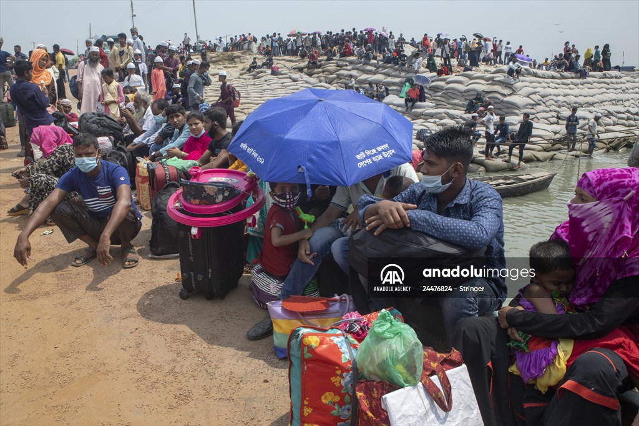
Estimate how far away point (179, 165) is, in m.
5.309
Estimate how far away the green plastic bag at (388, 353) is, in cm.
183.4
